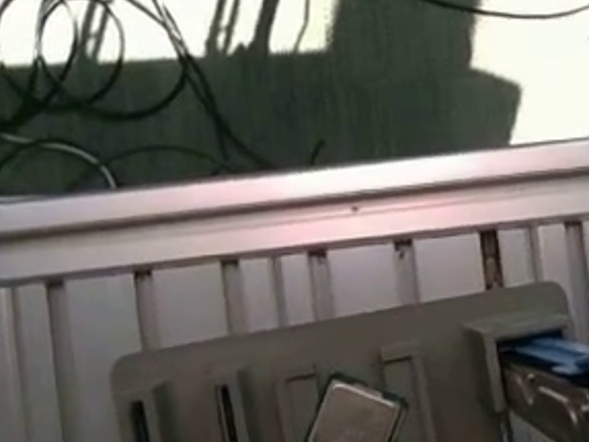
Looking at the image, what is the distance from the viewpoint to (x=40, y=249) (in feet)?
1.28

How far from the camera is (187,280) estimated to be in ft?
1.25

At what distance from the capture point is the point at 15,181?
4.191ft

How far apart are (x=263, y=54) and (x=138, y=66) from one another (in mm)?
190

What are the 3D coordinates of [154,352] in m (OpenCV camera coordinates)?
(-0.062, 0.059, 0.372)

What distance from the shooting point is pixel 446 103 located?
4.029 feet

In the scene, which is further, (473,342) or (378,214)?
(378,214)

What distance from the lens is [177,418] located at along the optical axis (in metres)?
0.36

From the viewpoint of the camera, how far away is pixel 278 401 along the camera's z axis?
0.36m

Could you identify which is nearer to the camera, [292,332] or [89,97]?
[292,332]

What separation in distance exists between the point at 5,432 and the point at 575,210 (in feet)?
0.92

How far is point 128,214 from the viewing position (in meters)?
0.38

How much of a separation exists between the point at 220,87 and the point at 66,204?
896 mm

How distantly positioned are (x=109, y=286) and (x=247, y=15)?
947mm

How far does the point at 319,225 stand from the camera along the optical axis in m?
0.38

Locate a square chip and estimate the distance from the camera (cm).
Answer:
[351,422], 34.8 cm

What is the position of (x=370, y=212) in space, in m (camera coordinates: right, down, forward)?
(0.036, -0.004, 0.377)

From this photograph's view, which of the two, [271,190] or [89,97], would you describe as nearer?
[271,190]
